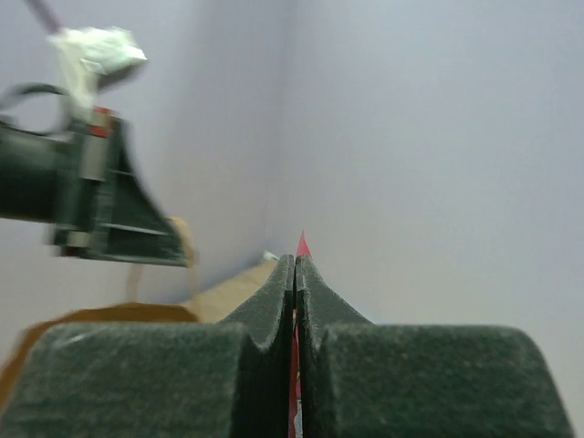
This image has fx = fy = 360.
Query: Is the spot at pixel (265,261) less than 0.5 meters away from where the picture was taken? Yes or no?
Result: No
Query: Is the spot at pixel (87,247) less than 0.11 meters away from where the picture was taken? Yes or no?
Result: No
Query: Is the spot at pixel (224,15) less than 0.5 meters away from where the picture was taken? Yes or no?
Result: No
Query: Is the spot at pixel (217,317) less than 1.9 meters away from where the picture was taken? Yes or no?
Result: Yes
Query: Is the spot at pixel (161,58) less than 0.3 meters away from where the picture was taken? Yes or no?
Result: No
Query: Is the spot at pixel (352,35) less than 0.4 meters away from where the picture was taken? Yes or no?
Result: No
